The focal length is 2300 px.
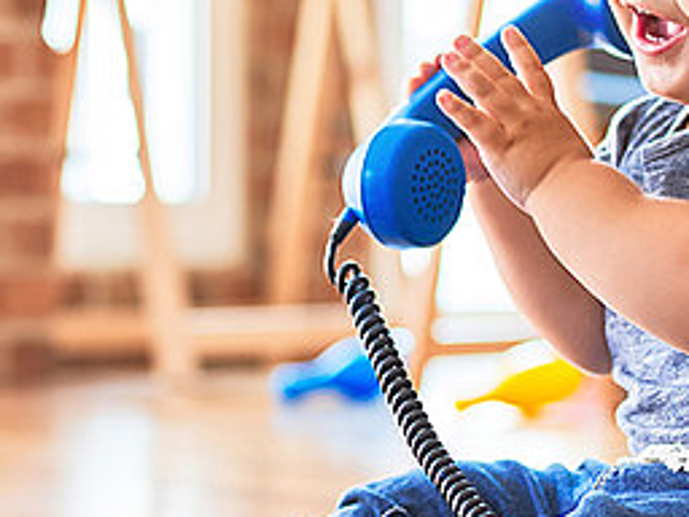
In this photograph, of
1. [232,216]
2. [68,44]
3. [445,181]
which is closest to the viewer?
[445,181]

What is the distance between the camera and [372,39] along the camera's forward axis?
11.4 ft

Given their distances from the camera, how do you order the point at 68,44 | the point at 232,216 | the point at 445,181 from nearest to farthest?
the point at 445,181
the point at 68,44
the point at 232,216

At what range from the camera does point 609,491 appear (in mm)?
1010

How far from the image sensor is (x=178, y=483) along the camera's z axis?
1942 mm

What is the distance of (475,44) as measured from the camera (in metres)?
0.97

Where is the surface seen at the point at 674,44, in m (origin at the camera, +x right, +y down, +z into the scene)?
(0.15, -0.10, 1.04)

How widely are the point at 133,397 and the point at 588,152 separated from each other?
6.80 ft

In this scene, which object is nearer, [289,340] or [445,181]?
[445,181]

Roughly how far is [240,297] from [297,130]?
52 cm

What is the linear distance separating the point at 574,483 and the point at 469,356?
2707mm

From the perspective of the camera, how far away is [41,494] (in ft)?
6.10

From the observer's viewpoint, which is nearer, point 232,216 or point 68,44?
point 68,44

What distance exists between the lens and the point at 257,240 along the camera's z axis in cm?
418

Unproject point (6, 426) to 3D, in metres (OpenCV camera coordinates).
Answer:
(-0.37, 0.19, 2.53)

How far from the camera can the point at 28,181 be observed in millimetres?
3384

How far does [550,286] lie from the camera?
1.11m

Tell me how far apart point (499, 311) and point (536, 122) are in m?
3.78

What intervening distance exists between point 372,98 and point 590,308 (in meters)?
2.33

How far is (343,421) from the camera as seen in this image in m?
2.61

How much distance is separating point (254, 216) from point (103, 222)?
370 mm

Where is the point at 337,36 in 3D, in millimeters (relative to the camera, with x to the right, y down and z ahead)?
(-12, -367, 3808)
